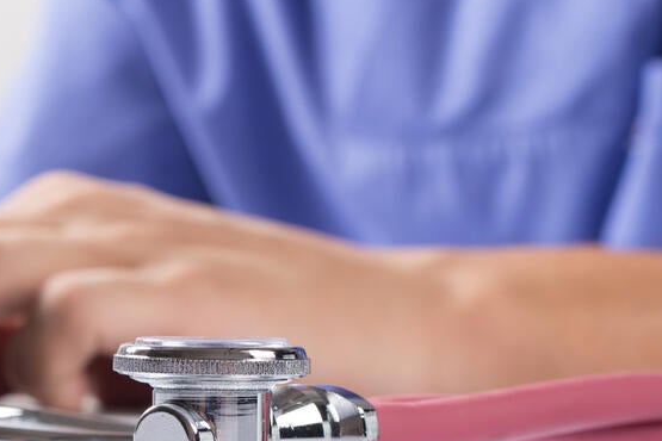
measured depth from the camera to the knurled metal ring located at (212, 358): 0.360m
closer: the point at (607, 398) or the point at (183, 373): The point at (183, 373)
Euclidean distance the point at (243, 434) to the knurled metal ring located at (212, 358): 0.018m
